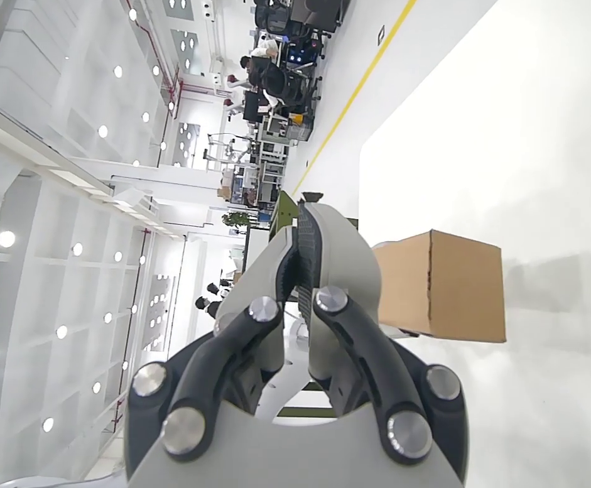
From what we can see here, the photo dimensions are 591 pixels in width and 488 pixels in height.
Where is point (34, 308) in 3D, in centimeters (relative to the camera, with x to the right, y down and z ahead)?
(-367.6, 91.1, 424.5)

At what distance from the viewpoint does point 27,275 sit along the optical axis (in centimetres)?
411.3

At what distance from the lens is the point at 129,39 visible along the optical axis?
5178mm

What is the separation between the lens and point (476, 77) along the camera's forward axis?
36.3 centimetres

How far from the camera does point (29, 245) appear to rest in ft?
13.431

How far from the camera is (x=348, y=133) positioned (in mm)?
2506

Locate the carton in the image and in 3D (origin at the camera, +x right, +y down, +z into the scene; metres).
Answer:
[450,289], at (0.120, 0.036, 0.226)

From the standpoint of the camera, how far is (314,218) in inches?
4.36

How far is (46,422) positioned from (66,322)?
146.1 centimetres

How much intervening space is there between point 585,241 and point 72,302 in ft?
20.457

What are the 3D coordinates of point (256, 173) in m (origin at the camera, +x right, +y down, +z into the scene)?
(-0.695, -1.221, 5.265)

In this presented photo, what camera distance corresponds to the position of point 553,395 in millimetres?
250

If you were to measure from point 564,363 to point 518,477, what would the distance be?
0.134 meters

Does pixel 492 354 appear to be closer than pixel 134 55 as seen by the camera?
Yes

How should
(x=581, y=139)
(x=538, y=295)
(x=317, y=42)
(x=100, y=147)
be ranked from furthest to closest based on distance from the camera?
(x=100, y=147) → (x=317, y=42) → (x=538, y=295) → (x=581, y=139)

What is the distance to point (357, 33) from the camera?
8.060ft

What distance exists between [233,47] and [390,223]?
22.342ft

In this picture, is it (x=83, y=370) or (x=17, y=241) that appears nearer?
(x=17, y=241)
